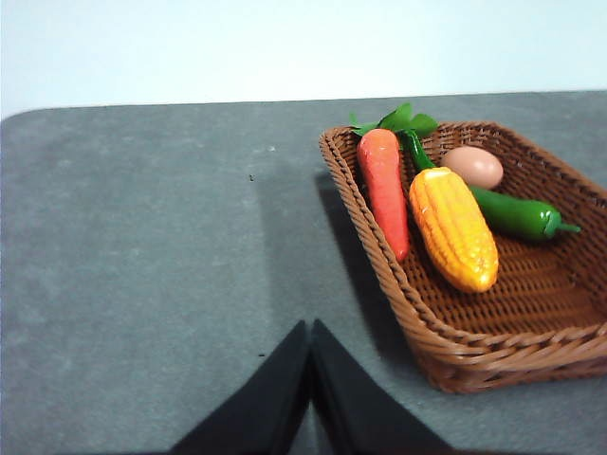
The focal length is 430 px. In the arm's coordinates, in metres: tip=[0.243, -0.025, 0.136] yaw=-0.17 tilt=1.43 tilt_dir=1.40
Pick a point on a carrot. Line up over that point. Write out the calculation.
Carrot: at (384, 184)
Going straight down, the gripper lands: below the picture
Error right in the picture: about 0.062 m
Error up in the picture: about 0.245 m
Picture right, in the arm's axes = (cos(yaw), sin(yaw)) = (cos(-0.17), sin(-0.17)) = (0.986, -0.169)
Picture up, in the arm's axes = (-sin(yaw), cos(yaw)) = (0.169, 0.986)
Move = error right * picture right + error up * picture up = 0.062 * (0.986, -0.169) + 0.245 * (0.169, 0.986) = (0.103, 0.231) m
New position = tip + move = (0.243, -0.025) + (0.103, 0.231) = (0.346, 0.206) m
Distance to move = sqrt(0.103^2 + 0.231^2) = 0.253 m
Lined up to begin with (within 0.02 m)? 0.253 >= 0.02, so no
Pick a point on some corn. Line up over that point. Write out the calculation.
Corn: at (453, 228)
Going straight down, the gripper lands: below the picture
Error right in the picture: about 0.098 m
Error up in the picture: about 0.167 m
Picture right, in the arm's axes = (cos(yaw), sin(yaw)) = (cos(-0.17), sin(-0.17)) = (0.986, -0.169)
Picture up, in the arm's axes = (-sin(yaw), cos(yaw)) = (0.169, 0.986)
Move = error right * picture right + error up * picture up = 0.098 * (0.986, -0.169) + 0.167 * (0.169, 0.986) = (0.125, 0.148) m
New position = tip + move = (0.243, -0.025) + (0.125, 0.148) = (0.368, 0.123) m
Distance to move = sqrt(0.125^2 + 0.148^2) = 0.194 m
Lined up to begin with (within 0.02 m)? 0.194 >= 0.02, so no
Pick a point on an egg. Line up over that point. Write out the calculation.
Egg: at (472, 167)
Going straight down, the gripper lands: below the picture
Error right in the picture: about 0.152 m
Error up in the picture: about 0.289 m
Picture right, in the arm's axes = (cos(yaw), sin(yaw)) = (cos(-0.17), sin(-0.17)) = (0.986, -0.169)
Picture up, in the arm's axes = (-sin(yaw), cos(yaw)) = (0.169, 0.986)
Move = error right * picture right + error up * picture up = 0.152 * (0.986, -0.169) + 0.289 * (0.169, 0.986) = (0.199, 0.259) m
New position = tip + move = (0.243, -0.025) + (0.199, 0.259) = (0.442, 0.234) m
Distance to move = sqrt(0.199^2 + 0.259^2) = 0.327 m
Lined up to begin with (within 0.02 m)? 0.327 >= 0.02, so no
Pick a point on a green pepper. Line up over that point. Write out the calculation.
Green pepper: at (512, 212)
Going straight down, the gripper lands: below the picture
Error right in the picture: about 0.161 m
Error up in the picture: about 0.215 m
Picture right, in the arm's axes = (cos(yaw), sin(yaw)) = (cos(-0.17), sin(-0.17)) = (0.986, -0.169)
Picture up, in the arm's axes = (-sin(yaw), cos(yaw)) = (0.169, 0.986)
Move = error right * picture right + error up * picture up = 0.161 * (0.986, -0.169) + 0.215 * (0.169, 0.986) = (0.195, 0.185) m
New position = tip + move = (0.243, -0.025) + (0.195, 0.185) = (0.438, 0.160) m
Distance to move = sqrt(0.195^2 + 0.185^2) = 0.269 m
Lined up to begin with (within 0.02 m)? 0.269 >= 0.02, so no
